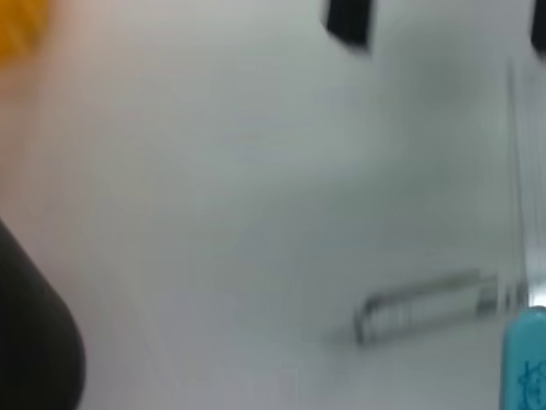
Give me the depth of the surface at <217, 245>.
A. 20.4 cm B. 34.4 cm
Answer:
B
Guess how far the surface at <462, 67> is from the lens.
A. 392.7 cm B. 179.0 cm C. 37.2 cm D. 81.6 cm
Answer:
C
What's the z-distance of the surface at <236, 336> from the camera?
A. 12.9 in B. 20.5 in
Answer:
A
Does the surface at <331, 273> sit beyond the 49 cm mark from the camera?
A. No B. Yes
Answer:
A
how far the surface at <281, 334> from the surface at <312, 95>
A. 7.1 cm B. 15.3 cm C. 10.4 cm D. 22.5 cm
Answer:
C
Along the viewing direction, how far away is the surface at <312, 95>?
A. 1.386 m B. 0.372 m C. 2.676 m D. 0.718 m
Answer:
B
